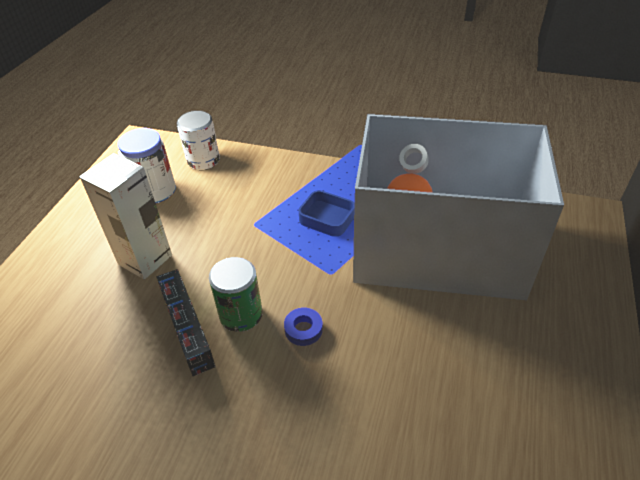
| the can at (198, 140) z-depth (inches) | 45.5 |
| depth reading for the tray at (326, 213) (inches) | 43.4 |
| the box at (186, 323) distance to camera (inches) | 34.1 |
| proximity winner point (565, 117) vs point (530, 473) | point (530, 473) |
| point (526, 241) distance from viewpoint (inches) | 33.2 |
| point (510, 180) distance to camera (inches) | 39.6 |
| depth at point (396, 159) (inches) | 39.9 |
